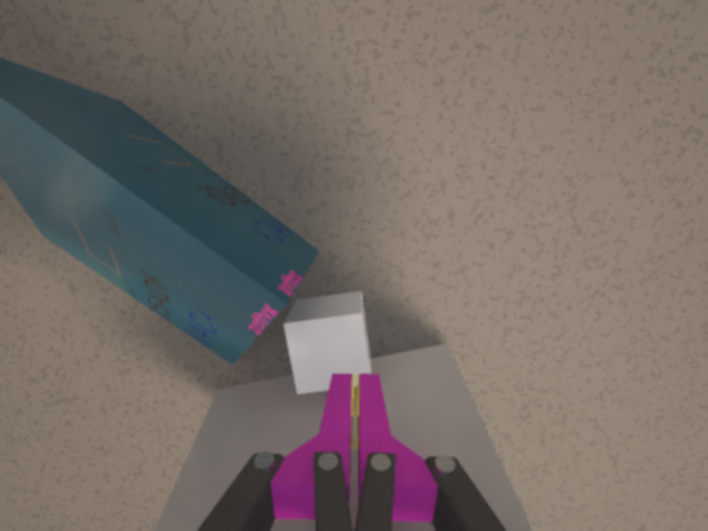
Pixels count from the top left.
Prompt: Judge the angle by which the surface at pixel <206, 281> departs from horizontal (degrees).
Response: 47 degrees

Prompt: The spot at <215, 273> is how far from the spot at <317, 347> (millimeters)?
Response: 57 millimetres

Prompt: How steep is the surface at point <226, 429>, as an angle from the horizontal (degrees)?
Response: 79 degrees

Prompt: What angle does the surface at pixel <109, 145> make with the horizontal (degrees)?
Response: 90 degrees

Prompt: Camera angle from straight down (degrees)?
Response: 12 degrees

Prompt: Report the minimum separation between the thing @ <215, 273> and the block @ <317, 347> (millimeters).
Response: 5 millimetres

